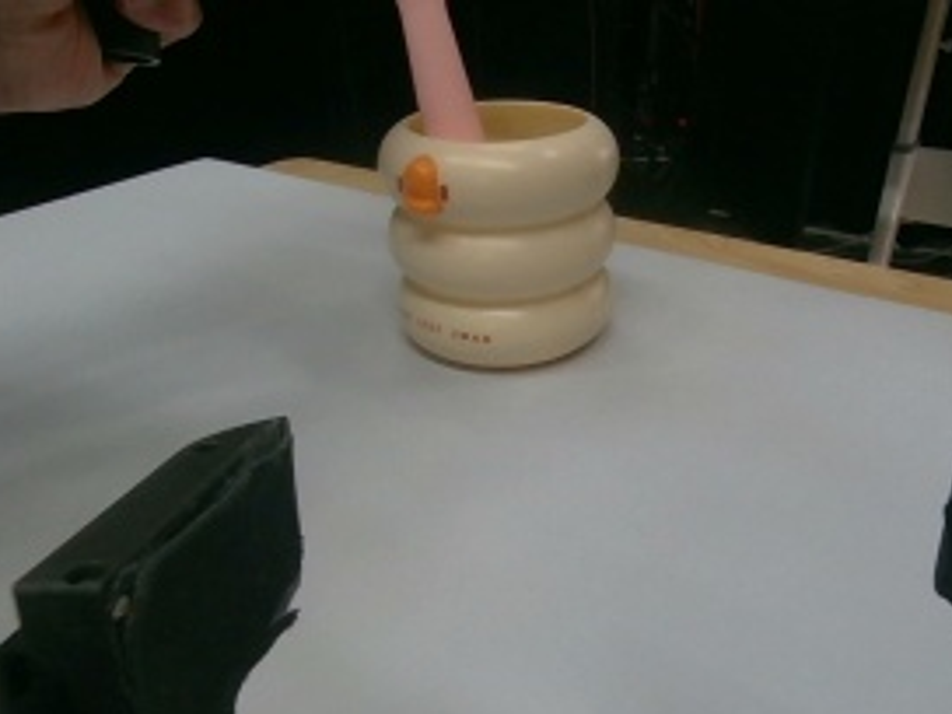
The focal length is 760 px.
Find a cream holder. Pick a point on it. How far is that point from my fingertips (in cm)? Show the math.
Where the fingertips would meet: pixel (601, 463), depth: about 11.2 cm
Cream holder: pixel (502, 218), depth: about 30.0 cm
Forward = object depth - fingertip depth = 30.0 - 11.2 = 18.8 cm
Right of the fingertips: about -2.4 cm
Down from the fingertips: about -8.5 cm
Total distance = sqrt(forward^2 + right^2 + down^2) = sqrt(18.8^2 + (-2.4)^2 + (-8.5)^2) = 20.8 cm
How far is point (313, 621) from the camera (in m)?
0.224
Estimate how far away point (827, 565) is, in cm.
23.8
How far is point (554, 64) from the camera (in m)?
1.677
